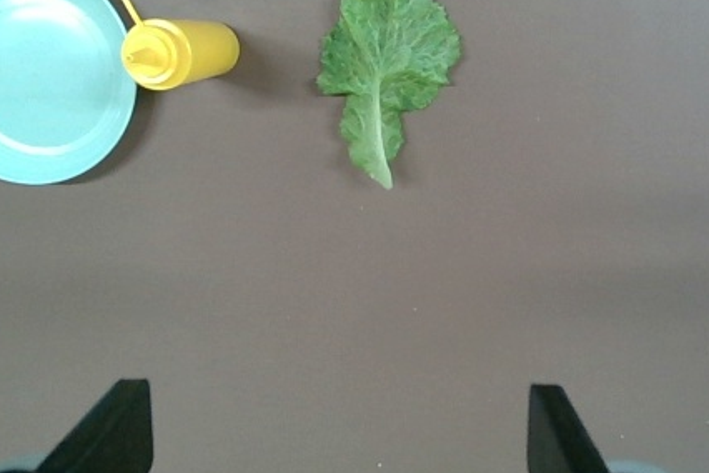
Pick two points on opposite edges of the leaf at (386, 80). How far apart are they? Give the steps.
Actual size ≈ 10.4 cm
Opposite edges: (323, 45), (428, 103)
Apparent size = sqrt((428 - 323)^2 + (103 - 45)^2) = 120 px
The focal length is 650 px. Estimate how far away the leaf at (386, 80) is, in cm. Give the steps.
Distance from the camera = focal length * actual size / apparent size = 650 * 10.4 / 120 = 56.3 cm
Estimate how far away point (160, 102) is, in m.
0.58
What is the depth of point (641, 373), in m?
0.61
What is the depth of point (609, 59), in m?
0.56
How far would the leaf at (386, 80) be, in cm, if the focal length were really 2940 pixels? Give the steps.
Distance from the camera = focal length * actual size / apparent size = 2940 * 10.4 / 120 = 254.8 cm
